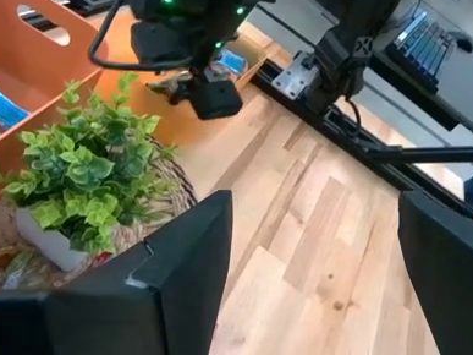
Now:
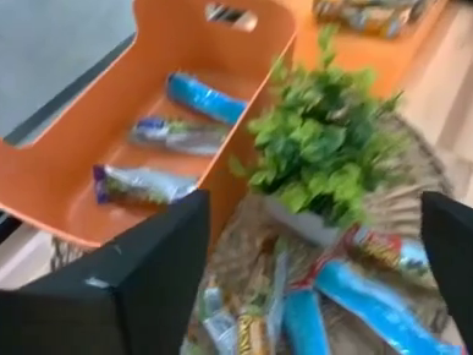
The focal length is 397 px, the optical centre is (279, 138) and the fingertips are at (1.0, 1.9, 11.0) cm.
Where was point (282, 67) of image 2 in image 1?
[75, 93]
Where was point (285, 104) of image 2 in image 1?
[67, 126]
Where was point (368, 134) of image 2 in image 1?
[137, 173]
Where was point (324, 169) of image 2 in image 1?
[85, 194]
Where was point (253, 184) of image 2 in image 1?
[7, 192]
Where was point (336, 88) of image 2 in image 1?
[120, 127]
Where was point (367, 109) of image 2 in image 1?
[141, 152]
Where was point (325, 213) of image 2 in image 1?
[75, 235]
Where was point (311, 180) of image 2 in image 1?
[69, 201]
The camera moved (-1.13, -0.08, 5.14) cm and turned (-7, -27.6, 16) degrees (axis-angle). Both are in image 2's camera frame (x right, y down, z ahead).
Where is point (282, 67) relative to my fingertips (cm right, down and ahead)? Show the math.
In image 1: (75, 93)
Lens distortion: small, but there's too little parallax to triangulate reliably
Depth ≈ 34.3 cm
Right of the camera = (x − centre x) × depth / focal length = (282 − 279) × 34.3 / 397 = 0.3 cm
Down from the camera = (y − centre y) × depth / focal length = (67 − 138) × 34.3 / 397 = -6.1 cm
From the fingertips = (right, down, depth) − fingertips = (0.3, -6.1, 34.3) − (1.0, 1.9, 11.0) = (-0.7, -8.0, 23.3) cm
Is that point where the fingertips would close? no
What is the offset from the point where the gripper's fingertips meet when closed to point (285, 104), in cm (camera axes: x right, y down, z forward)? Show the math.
In image 1: (67, 126)
Lens distortion: small, but there's too little parallax to triangulate reliably
Depth ≈ 26.9 cm
Right of the camera = (x − centre x) × depth / focal length = (285 − 279) × 26.9 / 397 = 0.4 cm
Down from the camera = (y − centre y) × depth / focal length = (104 − 138) × 26.9 / 397 = -2.3 cm
From the fingertips = (right, down, depth) − fingertips = (0.4, -2.3, 26.9) − (1.0, 1.9, 11.0) = (-0.6, -4.2, 15.9) cm
Is that point where the fingertips would close? no
